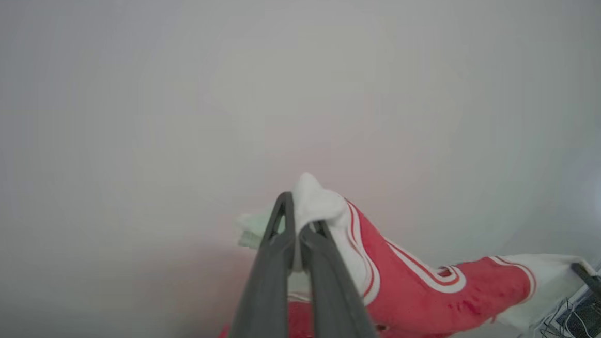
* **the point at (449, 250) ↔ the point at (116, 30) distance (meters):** 0.552
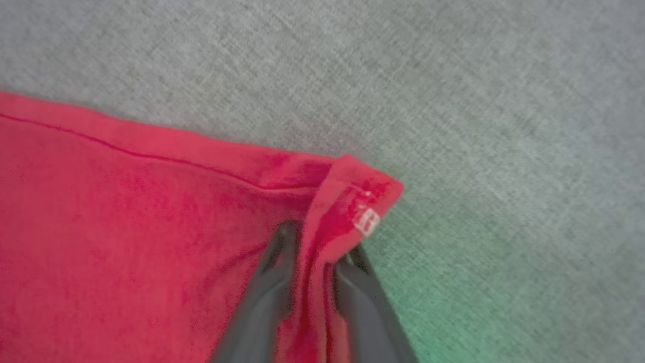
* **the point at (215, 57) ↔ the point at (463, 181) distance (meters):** 0.092
